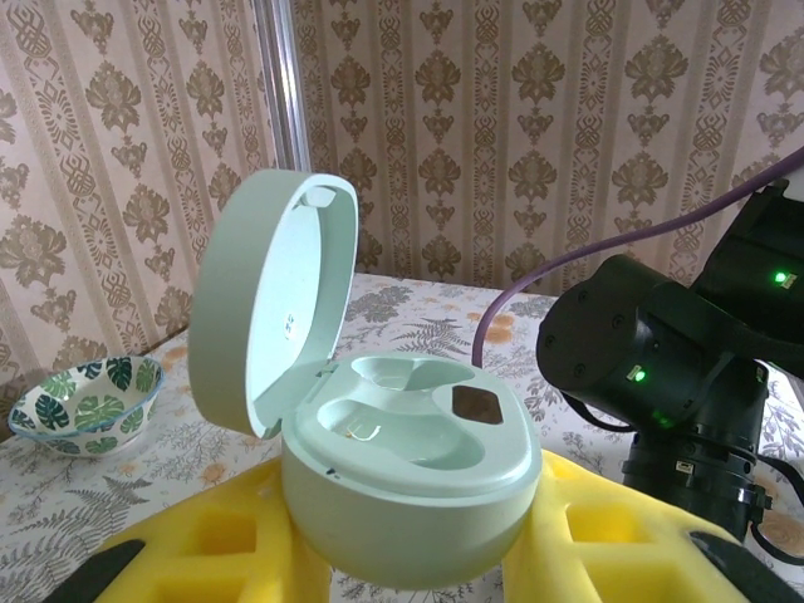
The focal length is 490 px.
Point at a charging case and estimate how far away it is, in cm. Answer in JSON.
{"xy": [392, 499], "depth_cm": 5.9}
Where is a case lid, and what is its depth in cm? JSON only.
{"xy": [278, 332], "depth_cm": 10.6}
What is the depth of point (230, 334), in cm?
7.2
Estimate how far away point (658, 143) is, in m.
0.619
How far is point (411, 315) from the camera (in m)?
0.667
